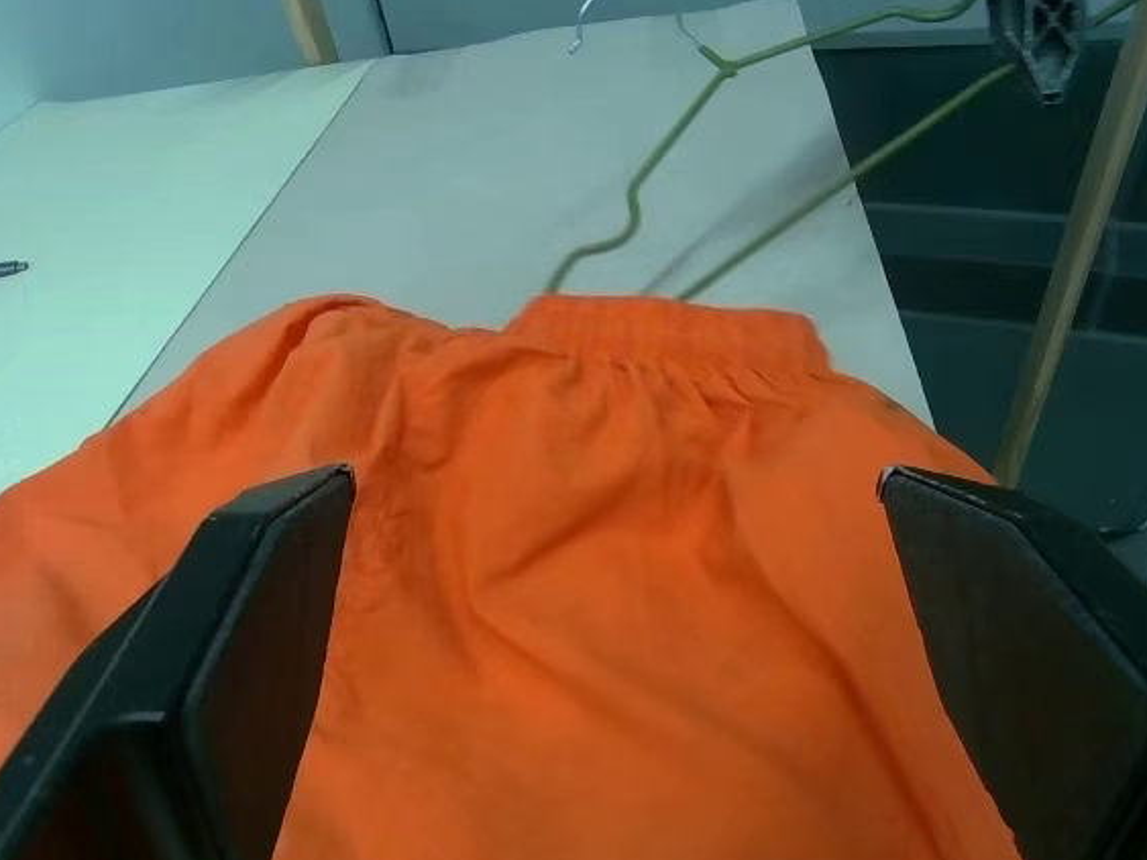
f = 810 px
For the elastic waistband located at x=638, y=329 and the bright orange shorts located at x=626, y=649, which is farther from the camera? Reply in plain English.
For the elastic waistband located at x=638, y=329 versus the bright orange shorts located at x=626, y=649, the deeper object is the elastic waistband.

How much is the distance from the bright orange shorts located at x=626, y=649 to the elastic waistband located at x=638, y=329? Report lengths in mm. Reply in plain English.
The elastic waistband located at x=638, y=329 lies at a distance from the bright orange shorts located at x=626, y=649 of about 136 mm.

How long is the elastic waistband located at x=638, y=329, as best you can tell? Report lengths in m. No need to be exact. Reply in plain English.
Tip to tip, the elastic waistband located at x=638, y=329 measures about 0.12 m.

